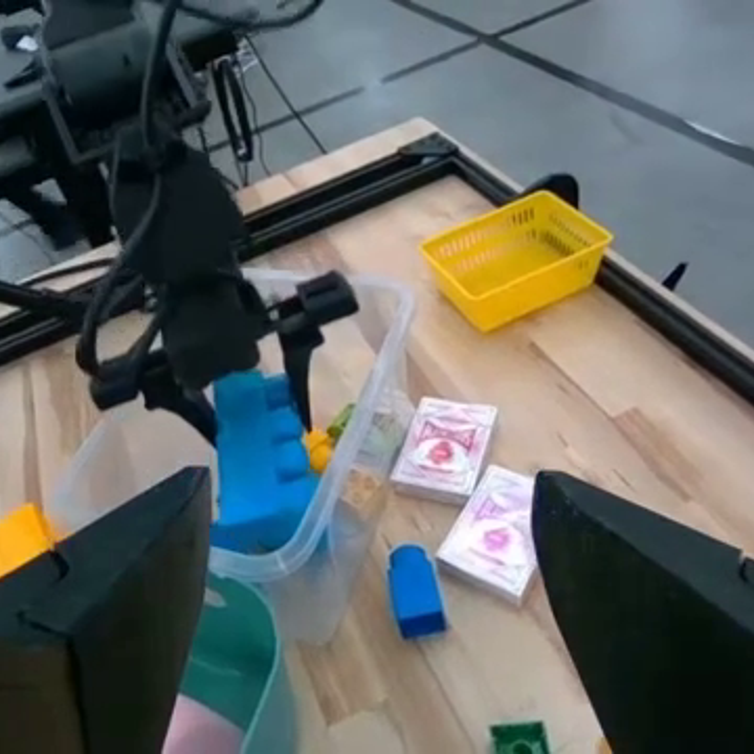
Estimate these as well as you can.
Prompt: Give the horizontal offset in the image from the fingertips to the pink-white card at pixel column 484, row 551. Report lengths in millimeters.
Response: 113 millimeters to the right to line up with the pink-white card at pixel column 484, row 551.

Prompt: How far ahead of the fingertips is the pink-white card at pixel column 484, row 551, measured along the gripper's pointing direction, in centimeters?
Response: Approx. 31.7 centimeters.

